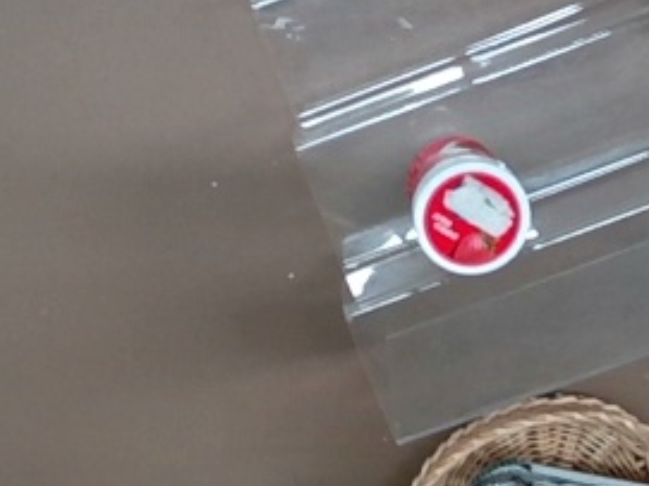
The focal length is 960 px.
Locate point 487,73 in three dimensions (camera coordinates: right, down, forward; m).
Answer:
(0.098, -0.102, 0.563)

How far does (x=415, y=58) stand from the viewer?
22.21 inches

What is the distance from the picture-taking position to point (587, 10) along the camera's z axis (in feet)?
1.810

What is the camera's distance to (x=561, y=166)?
581 mm

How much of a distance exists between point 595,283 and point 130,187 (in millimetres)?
291

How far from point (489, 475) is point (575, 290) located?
0.501ft

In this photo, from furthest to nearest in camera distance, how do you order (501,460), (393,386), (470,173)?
(501,460) > (393,386) > (470,173)

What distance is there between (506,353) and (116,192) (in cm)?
26.4

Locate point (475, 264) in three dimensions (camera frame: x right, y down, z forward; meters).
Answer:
(0.067, 0.009, 0.419)

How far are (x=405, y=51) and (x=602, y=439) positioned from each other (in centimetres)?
28.3

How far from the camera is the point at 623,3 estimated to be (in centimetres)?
54.9

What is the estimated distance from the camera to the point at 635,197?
1.893ft

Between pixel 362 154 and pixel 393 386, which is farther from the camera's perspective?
pixel 362 154

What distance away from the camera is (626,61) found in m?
0.562

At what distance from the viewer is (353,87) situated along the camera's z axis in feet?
1.877

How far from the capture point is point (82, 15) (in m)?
0.575

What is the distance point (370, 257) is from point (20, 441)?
0.269 meters

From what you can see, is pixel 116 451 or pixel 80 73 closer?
pixel 80 73

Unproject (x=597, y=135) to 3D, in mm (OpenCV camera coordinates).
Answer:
(169, -67, 576)

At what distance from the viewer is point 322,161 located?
1.926 feet

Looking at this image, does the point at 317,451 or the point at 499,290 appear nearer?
the point at 499,290

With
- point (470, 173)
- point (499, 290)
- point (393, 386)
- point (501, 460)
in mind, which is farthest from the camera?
point (501, 460)

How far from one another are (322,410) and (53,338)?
0.180 m
